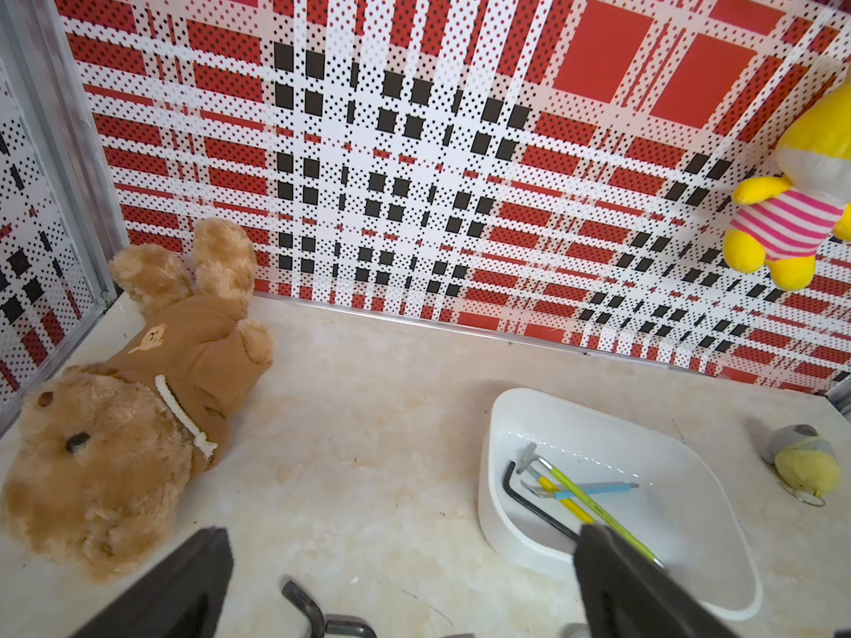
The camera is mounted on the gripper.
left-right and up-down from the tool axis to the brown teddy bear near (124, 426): Left by 19.6 cm and down by 8.9 cm.
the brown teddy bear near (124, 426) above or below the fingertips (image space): Above.
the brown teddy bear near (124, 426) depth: 26.8 cm.
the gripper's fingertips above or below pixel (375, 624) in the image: Above.
